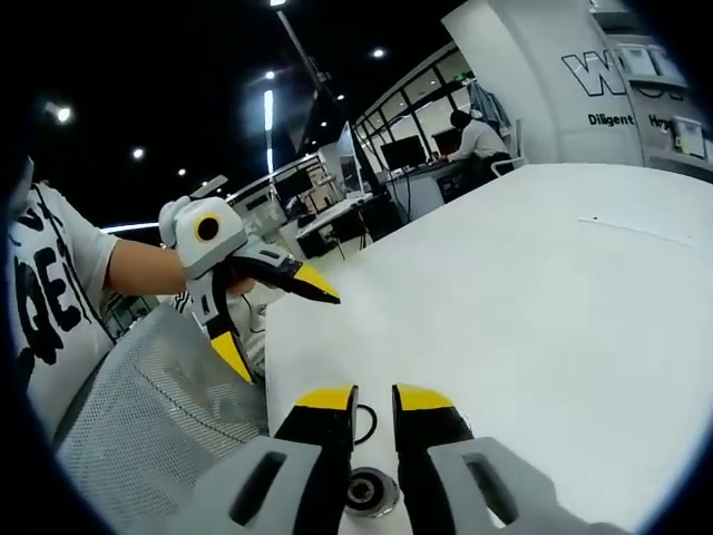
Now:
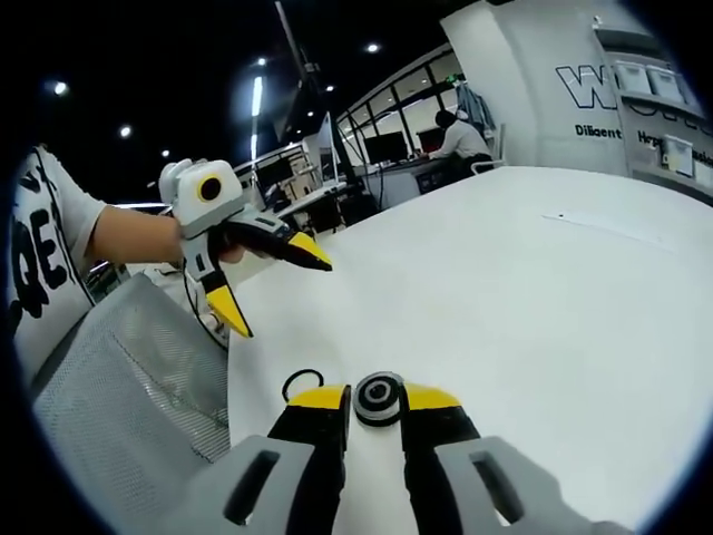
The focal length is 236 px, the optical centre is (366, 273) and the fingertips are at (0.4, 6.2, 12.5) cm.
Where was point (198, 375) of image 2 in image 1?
[232, 404]
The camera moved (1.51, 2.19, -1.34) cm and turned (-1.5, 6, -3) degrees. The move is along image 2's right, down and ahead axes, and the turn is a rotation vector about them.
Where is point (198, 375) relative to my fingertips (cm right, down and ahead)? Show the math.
Same point in image 1: (232, 404)
Lens distortion: too large to triangulate
Depth ≈ 22.7 cm
Right of the camera ≈ -21.8 cm
Down from the camera ≈ 13.3 cm
Offset = (right, down, depth) - fingertips = (-21.8, 13.3, 22.7) - (0.4, 6.2, 12.5) = (-22.2, 7.1, 10.2) cm
Would the fingertips close on that exact spot? no
